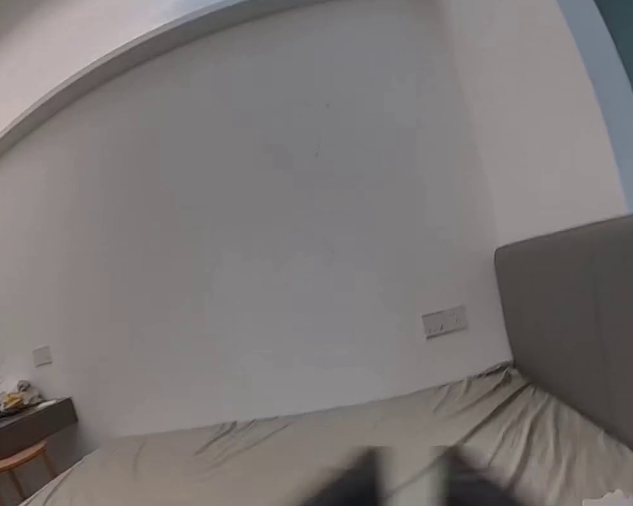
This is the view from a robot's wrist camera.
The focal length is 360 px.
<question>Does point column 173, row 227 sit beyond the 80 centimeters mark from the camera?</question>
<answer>yes</answer>
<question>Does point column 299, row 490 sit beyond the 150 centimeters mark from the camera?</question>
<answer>no</answer>
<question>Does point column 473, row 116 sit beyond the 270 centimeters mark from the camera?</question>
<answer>no</answer>
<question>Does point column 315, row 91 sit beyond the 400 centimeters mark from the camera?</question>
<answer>no</answer>
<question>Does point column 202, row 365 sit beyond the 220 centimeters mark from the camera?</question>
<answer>no</answer>
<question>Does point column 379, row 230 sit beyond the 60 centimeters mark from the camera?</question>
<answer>yes</answer>
